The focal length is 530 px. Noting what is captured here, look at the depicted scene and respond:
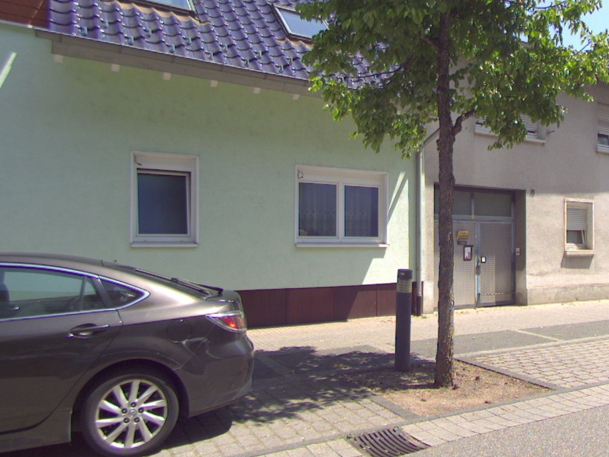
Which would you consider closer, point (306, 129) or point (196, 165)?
point (196, 165)

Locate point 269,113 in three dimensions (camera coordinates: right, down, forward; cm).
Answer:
(-59, -199, 976)

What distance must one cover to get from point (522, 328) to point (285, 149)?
5.27 metres

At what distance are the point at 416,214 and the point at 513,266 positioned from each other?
11.8ft

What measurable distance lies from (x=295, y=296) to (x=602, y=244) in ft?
30.4

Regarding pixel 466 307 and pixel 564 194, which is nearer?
pixel 466 307

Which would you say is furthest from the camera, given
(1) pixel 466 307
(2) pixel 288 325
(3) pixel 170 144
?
(1) pixel 466 307

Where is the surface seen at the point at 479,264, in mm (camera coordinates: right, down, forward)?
(4207, 826, 12303)

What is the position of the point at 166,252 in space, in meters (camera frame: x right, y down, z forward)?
(-2.16, 0.37, 8.99)

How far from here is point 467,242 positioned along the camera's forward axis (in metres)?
12.1

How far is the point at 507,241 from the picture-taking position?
41.5ft

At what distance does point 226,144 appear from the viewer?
370 inches

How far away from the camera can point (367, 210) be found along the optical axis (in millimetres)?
10975

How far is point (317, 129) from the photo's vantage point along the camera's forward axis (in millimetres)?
10084

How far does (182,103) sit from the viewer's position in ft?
30.0

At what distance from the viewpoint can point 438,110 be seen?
5.87m

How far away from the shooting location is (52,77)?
8506 mm

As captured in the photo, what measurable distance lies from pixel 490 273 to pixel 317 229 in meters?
4.71

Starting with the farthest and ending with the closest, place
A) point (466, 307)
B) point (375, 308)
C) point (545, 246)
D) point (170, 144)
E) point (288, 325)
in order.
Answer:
point (545, 246) > point (466, 307) > point (375, 308) > point (288, 325) > point (170, 144)

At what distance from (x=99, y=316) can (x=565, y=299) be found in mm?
12081

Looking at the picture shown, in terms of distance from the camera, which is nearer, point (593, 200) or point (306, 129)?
point (306, 129)

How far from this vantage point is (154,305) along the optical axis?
4248mm

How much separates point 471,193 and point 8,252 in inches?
357
